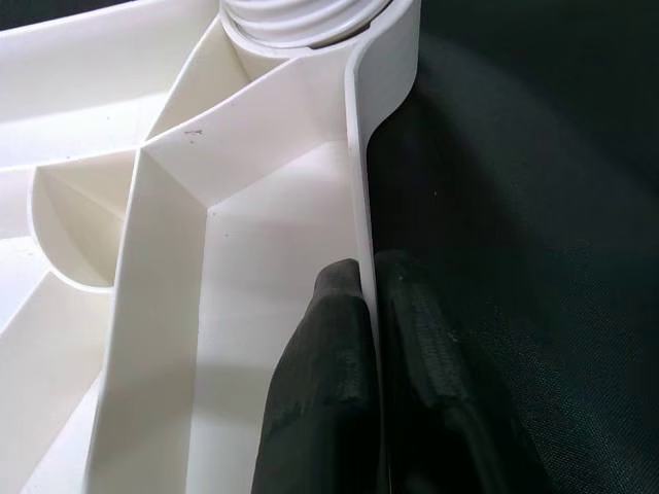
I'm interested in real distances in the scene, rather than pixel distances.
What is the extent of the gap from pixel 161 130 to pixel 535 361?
0.13 m

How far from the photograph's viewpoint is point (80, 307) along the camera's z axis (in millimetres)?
122

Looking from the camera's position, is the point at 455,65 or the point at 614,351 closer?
the point at 614,351

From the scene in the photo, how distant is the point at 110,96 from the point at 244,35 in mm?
103

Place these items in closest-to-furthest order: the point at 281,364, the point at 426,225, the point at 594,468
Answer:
the point at 281,364 < the point at 594,468 < the point at 426,225

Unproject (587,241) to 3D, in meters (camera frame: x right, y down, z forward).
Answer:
(0.067, -0.003, 0.110)

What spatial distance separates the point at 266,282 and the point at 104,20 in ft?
0.37

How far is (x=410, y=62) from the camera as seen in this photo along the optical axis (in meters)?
0.13

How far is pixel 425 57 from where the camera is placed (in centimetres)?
14.6

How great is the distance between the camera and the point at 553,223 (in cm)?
11.4

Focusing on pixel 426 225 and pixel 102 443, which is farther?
pixel 426 225

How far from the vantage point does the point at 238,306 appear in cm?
13.6

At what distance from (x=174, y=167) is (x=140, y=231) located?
2.5 centimetres

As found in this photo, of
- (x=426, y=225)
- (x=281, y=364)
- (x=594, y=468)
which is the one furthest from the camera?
(x=426, y=225)

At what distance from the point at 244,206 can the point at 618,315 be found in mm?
117

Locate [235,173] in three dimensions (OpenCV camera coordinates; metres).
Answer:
(-0.034, -0.028, 0.147)

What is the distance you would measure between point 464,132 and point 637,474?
98mm

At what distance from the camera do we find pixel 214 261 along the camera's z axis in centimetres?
14.7

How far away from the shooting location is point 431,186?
0.13 m

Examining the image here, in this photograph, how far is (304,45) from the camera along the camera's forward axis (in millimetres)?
113

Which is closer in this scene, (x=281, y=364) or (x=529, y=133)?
(x=281, y=364)

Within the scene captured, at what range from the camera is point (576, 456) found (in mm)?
91

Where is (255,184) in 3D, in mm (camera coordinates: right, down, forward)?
(-28, -25, 153)
